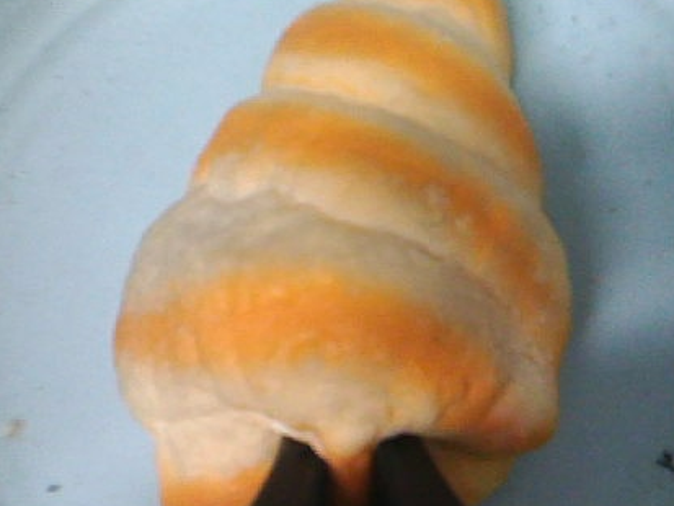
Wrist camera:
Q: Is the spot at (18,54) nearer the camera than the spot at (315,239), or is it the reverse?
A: The spot at (315,239) is nearer.
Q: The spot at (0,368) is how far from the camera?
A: Depth: 17.1 centimeters.
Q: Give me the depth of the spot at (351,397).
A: I'd say 10.1 centimeters.
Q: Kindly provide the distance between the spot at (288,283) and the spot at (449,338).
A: 2.3 centimeters
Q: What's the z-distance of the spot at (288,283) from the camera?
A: Its depth is about 10.6 centimeters.
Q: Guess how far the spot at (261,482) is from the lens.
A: Somewhere near 11.0 centimeters.
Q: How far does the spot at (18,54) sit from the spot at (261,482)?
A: The distance is about 12.8 centimeters.
